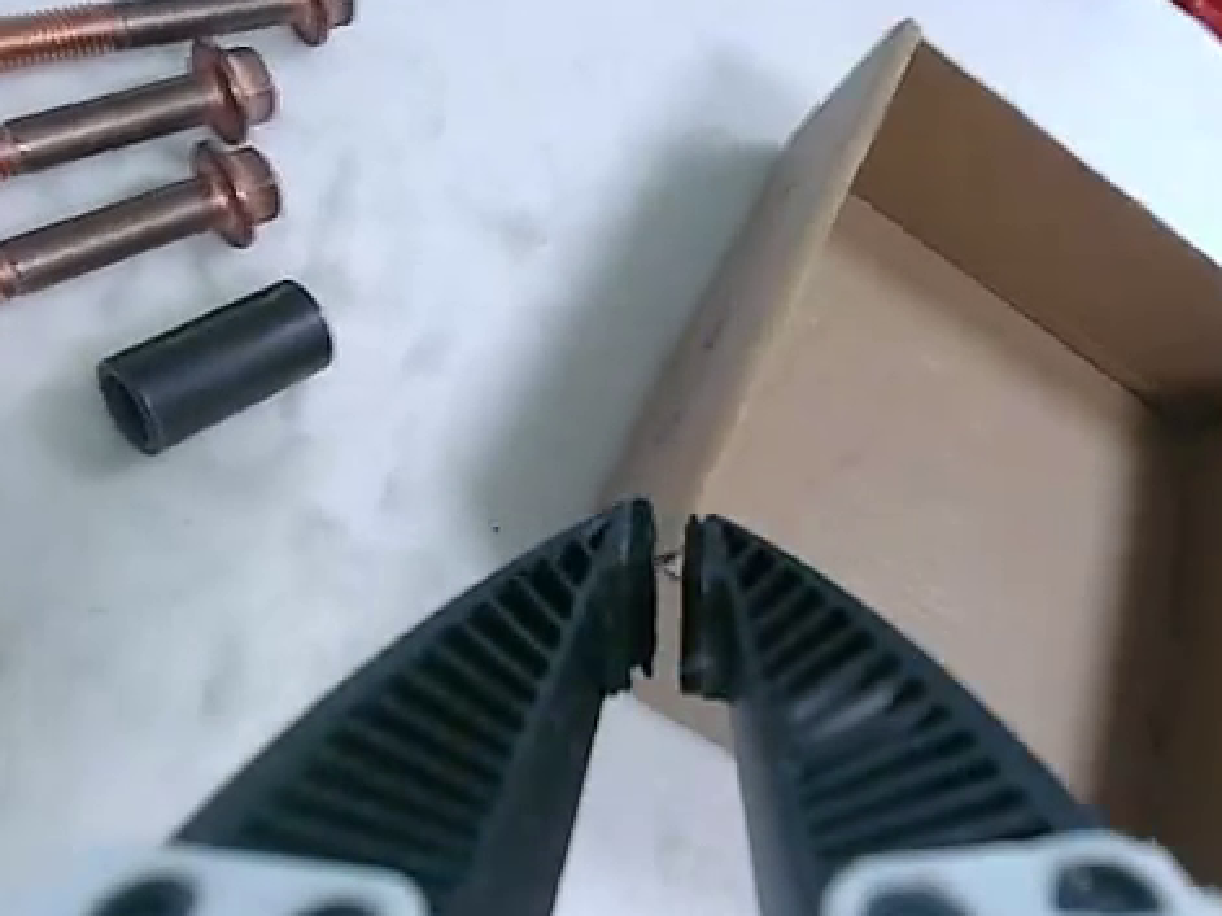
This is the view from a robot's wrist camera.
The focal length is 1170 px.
Looking at the sleeve, how wide is it in inches? Tell me briefly.
=> The true width of the sleeve is 0.8 inches.
What is the depth value of the sleeve in inches? Tell me briefly.
=> The camera is separated from the sleeve by 8.7 inches.
